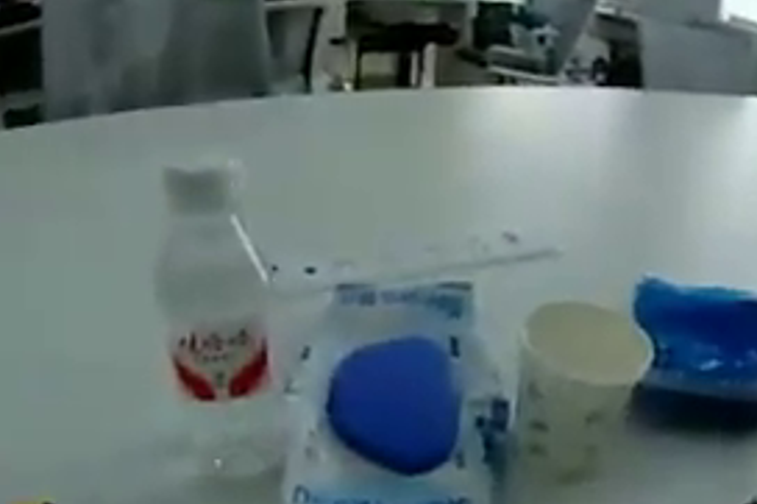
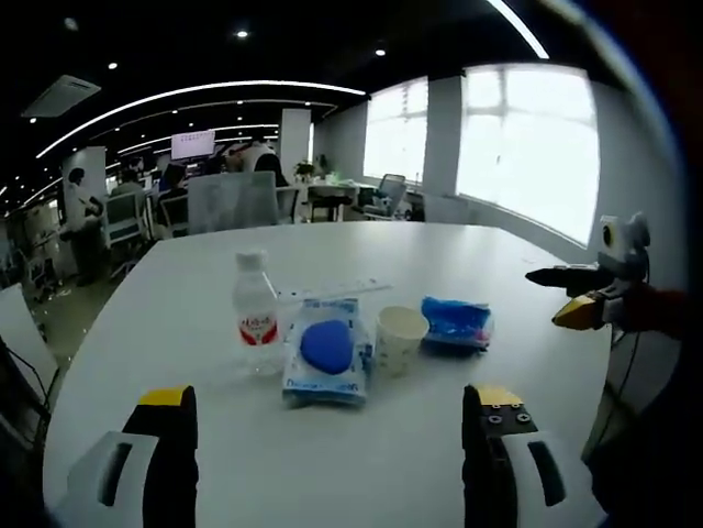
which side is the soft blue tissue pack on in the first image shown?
Right
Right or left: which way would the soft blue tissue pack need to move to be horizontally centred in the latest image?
Left
